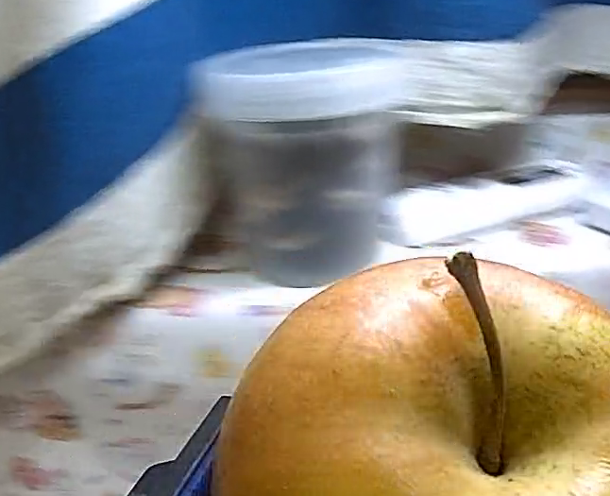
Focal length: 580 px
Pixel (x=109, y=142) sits 23 cm from the camera.
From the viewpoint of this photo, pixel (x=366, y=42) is 29 cm away.
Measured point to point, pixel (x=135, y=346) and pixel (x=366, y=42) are 19 cm apart.
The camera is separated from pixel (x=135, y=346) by 28 cm.
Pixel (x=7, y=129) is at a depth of 21 cm.
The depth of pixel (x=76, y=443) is 30 cm.
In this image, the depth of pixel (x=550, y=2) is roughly 29 cm.
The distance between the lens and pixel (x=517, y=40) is 27 cm.
